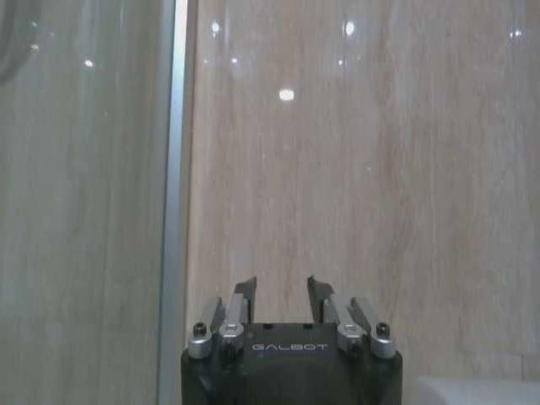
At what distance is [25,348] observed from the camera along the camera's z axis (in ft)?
1.48

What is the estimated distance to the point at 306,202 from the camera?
465 millimetres

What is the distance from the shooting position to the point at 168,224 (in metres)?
0.44

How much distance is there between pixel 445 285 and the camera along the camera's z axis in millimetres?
443

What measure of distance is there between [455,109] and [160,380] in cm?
59.1

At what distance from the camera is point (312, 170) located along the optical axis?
18.47 inches

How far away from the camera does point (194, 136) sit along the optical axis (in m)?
0.49

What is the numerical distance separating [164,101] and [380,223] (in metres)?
0.40

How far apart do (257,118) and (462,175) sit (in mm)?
357

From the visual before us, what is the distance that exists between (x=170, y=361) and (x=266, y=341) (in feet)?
1.23

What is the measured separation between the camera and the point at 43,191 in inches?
18.89

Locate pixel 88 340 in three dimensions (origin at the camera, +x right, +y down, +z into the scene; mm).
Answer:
(-300, 159, 433)

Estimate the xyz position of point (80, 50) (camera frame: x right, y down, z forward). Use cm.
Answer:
(-36.2, -22.2, 50.0)

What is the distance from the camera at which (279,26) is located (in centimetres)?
50.1

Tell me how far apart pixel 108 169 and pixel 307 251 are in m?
0.36

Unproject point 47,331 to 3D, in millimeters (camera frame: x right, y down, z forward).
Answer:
(-378, 152, 449)

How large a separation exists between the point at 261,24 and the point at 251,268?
0.34m

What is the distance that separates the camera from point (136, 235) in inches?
17.47
